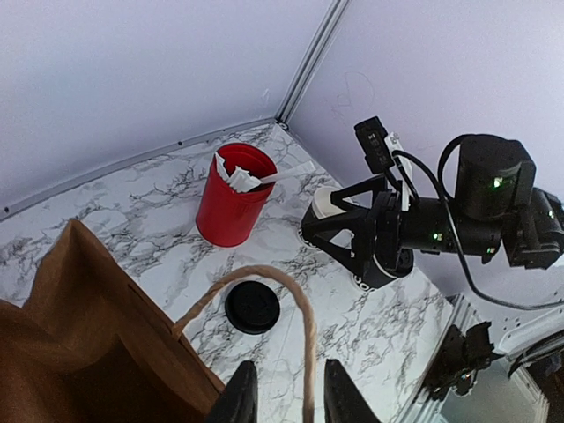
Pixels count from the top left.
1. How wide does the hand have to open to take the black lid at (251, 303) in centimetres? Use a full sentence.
The real-world width of the black lid at (251, 303) is close to 8.7 cm.
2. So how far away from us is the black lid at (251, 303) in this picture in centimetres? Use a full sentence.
The black lid at (251, 303) lies at roughly 45.2 cm from the camera.
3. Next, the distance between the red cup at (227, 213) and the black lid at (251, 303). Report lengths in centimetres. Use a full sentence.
The actual distance between the red cup at (227, 213) and the black lid at (251, 303) is close to 14.5 cm.
